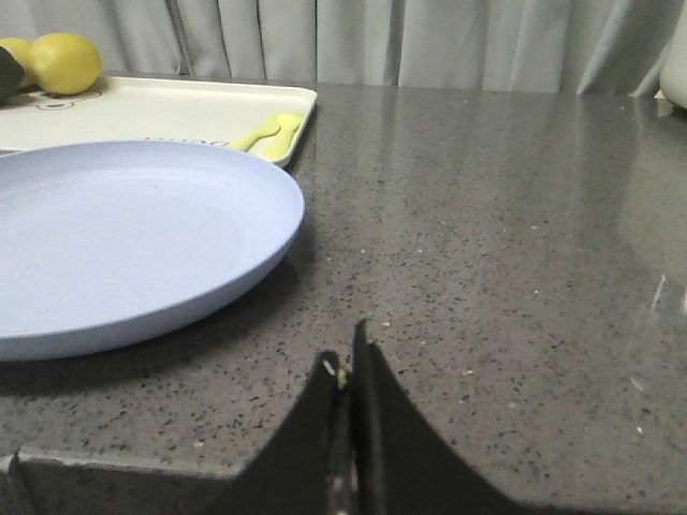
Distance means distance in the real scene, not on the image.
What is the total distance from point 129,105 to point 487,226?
16.21 inches

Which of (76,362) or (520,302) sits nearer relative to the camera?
(76,362)

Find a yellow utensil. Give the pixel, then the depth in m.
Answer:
[266,131], 0.498 m

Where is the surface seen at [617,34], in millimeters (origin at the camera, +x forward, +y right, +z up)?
(668, 347, 263)

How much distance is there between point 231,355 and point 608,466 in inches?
5.90

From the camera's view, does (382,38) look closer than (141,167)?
No

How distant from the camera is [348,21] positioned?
2.272ft

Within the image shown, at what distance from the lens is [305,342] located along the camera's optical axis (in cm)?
23.8

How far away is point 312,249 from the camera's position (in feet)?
1.03

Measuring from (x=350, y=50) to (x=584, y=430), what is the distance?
2.014 ft

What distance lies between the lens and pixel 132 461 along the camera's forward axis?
0.591 ft

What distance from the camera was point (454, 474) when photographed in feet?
0.23

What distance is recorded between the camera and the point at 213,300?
22.4 centimetres

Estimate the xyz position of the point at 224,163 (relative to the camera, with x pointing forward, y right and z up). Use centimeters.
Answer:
(36.7, -8.0, 5.7)

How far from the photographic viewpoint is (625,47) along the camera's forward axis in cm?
68.2

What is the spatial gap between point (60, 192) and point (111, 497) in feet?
0.77

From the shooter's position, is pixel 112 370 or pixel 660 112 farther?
pixel 660 112

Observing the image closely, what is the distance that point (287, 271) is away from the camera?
29.1cm
